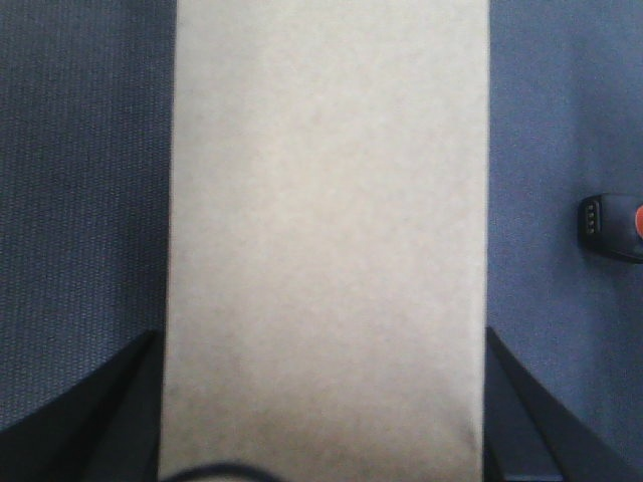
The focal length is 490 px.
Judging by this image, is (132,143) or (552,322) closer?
(132,143)

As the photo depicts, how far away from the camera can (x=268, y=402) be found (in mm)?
75

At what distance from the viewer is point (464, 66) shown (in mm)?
82

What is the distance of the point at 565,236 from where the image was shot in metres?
0.37

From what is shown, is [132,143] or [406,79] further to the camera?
[132,143]

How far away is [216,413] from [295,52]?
59 millimetres

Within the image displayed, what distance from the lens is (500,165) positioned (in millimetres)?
345

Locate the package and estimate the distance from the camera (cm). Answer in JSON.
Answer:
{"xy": [327, 231], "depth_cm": 7.9}

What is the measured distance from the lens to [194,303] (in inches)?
3.09

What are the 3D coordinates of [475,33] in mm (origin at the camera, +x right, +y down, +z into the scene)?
(27, -32, 83)

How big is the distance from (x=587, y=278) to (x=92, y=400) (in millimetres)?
379

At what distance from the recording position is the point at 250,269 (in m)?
0.08

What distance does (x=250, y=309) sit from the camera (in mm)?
77

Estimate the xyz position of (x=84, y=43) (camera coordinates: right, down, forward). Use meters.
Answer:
(-0.094, -0.074, 0.206)

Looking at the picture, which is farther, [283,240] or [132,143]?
[132,143]

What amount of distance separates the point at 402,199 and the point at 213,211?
30 mm

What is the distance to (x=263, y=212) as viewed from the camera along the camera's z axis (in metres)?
0.08
